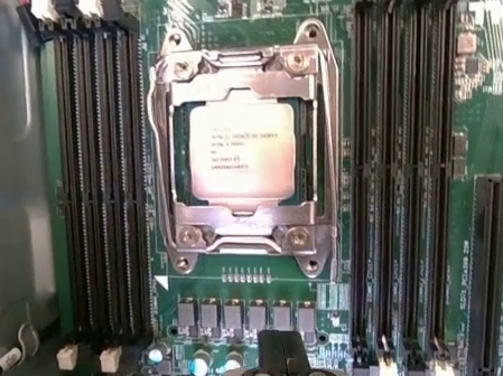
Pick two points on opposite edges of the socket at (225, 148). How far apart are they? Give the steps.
Real size ~ 7.7 cm
Edges: (155, 148), (340, 148)
Size in the image = 340 - 155 = 185 px
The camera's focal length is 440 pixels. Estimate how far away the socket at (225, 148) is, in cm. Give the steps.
Distance from the camera = focal length * real size / size in the image = 440 * 7.7 / 185 = 18.3 cm
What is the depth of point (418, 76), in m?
0.166
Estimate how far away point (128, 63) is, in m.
0.185
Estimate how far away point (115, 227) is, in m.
0.195
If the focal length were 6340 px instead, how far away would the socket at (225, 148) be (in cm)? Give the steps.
Distance from the camera = focal length * real size / size in the image = 6340 * 7.7 / 185 = 263.9 cm
